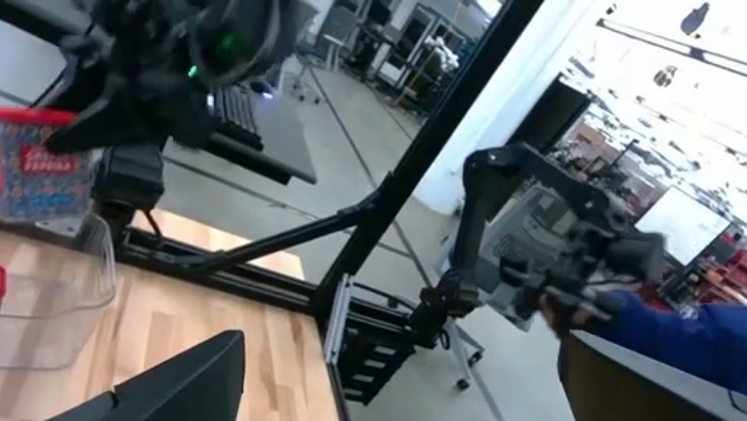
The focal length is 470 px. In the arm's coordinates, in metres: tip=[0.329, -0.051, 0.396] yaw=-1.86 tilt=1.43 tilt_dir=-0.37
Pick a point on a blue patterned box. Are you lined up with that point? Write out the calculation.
Blue patterned box: pixel (34, 181)
Going straight down, the gripper lands: below the image
Offset right in the image ~ -0.209 m
Offset up in the image ~ 0.267 m
Image right, in the arm's axes = (cos(yaw), sin(yaw)) = (cos(-1.86), sin(-1.86)) = (-0.285, -0.958)
Image up, in the arm's axes = (-sin(yaw), cos(yaw)) = (0.958, -0.285)
Move = offset right * image right + offset up * image up = -0.209 * (-0.285, -0.958) + 0.267 * (0.958, -0.285) = (0.315, 0.124) m
Target = tip + move = (0.329, -0.051) + (0.315, 0.124) = (0.644, 0.073) m
Distance to move = sqrt(0.315**2 + 0.124**2) = 0.339 m
Lined up (within 0.02 m)? 0.339 >= 0.02, so no
